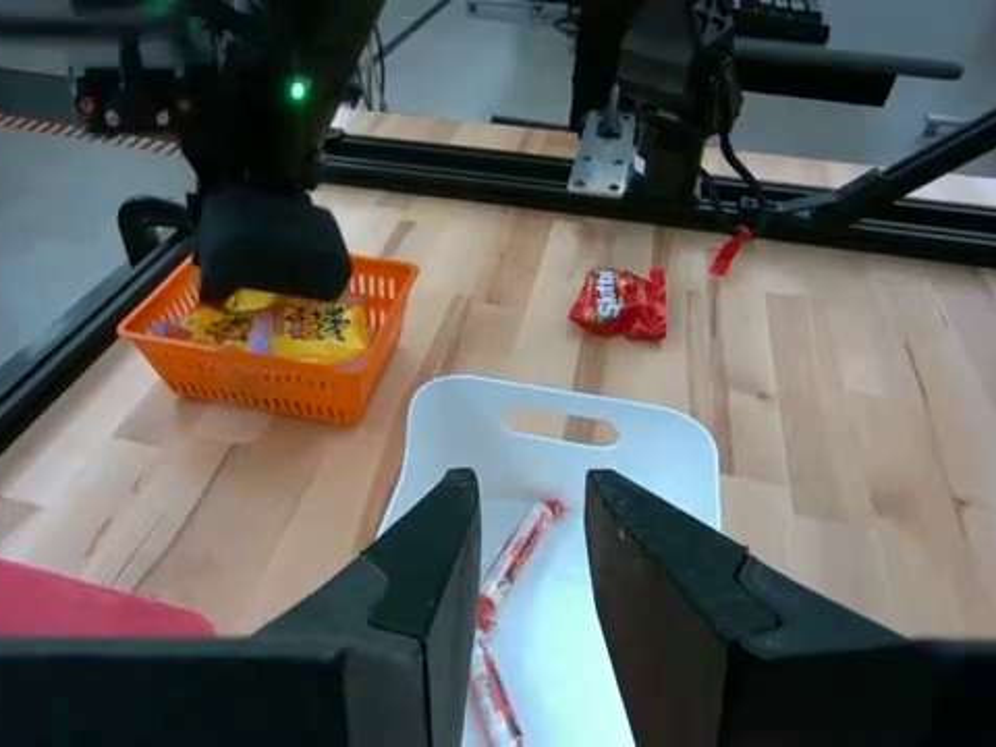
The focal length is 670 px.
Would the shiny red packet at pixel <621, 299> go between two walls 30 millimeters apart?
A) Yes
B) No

B

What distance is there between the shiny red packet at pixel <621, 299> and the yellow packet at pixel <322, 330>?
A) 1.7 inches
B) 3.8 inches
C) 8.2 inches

C

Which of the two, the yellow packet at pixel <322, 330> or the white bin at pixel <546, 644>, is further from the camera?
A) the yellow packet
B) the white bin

A

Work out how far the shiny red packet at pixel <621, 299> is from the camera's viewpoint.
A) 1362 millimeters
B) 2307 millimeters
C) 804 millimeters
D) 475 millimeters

D

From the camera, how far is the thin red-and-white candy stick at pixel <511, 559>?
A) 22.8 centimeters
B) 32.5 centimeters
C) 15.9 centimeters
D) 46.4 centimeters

B

